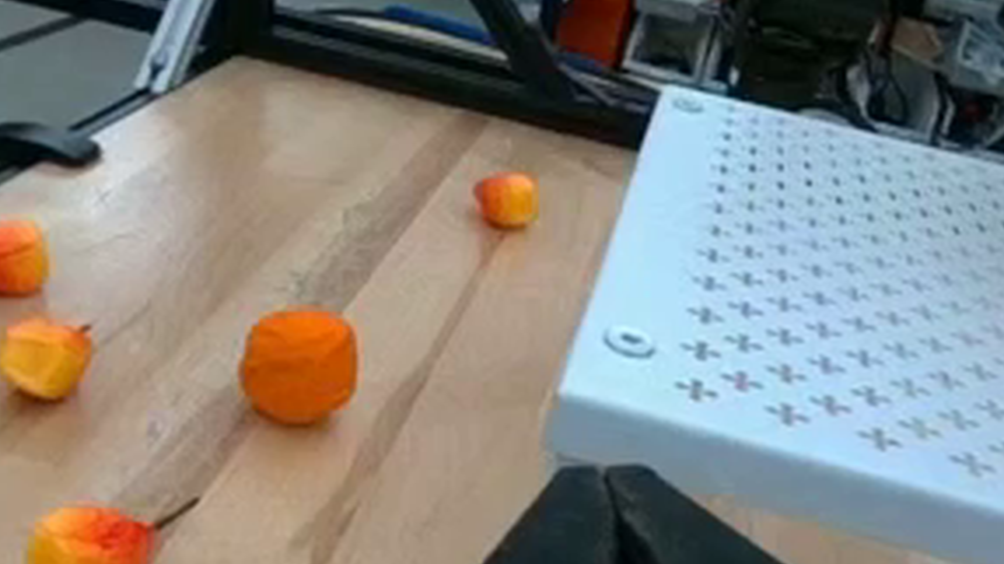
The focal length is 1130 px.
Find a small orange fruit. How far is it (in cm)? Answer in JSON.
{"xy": [299, 359], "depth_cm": 39.1}
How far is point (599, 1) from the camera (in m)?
3.015
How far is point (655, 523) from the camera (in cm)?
8.9
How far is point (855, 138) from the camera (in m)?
0.362
